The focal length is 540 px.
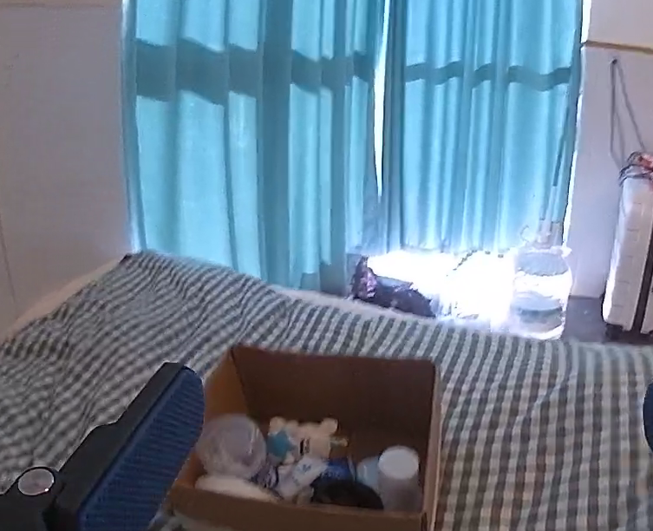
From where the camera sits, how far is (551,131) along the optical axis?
222.9 cm

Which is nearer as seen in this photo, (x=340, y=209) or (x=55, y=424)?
(x=55, y=424)

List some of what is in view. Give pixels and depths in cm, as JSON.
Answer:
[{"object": "box", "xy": [306, 528], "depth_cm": 37.5}]

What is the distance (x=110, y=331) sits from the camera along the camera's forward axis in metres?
0.71

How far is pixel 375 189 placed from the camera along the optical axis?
2.53m

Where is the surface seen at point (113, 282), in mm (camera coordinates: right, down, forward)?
(-382, 36, 902)

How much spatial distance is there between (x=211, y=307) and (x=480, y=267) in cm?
152.6

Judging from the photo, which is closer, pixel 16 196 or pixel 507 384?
pixel 507 384

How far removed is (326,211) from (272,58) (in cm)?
68.9

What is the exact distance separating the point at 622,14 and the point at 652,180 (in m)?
0.77

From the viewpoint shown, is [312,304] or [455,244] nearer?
[312,304]

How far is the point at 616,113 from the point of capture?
1.98m

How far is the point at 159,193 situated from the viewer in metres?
1.34

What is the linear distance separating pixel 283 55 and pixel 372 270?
1.13 meters

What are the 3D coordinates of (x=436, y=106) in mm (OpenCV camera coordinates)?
(508, -749, 2406)

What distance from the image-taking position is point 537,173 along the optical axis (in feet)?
7.62

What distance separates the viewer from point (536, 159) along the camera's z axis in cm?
230.4

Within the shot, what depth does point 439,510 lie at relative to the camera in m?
0.46
